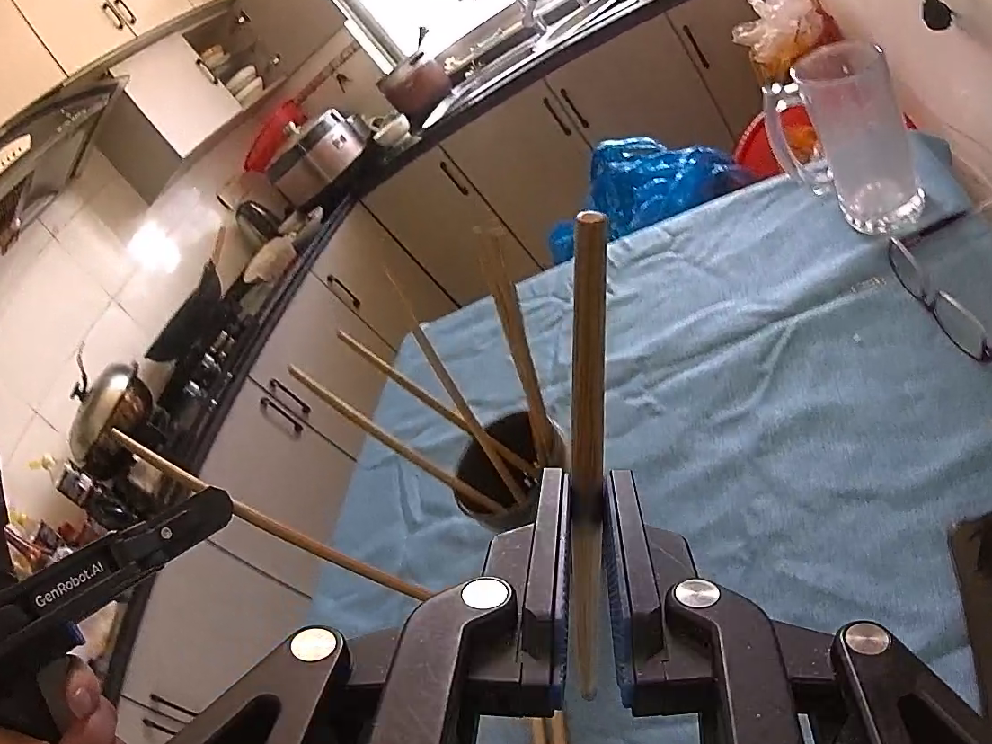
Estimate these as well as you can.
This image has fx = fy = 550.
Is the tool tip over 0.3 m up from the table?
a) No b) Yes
a
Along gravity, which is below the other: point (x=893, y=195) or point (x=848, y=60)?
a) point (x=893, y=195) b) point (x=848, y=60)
a
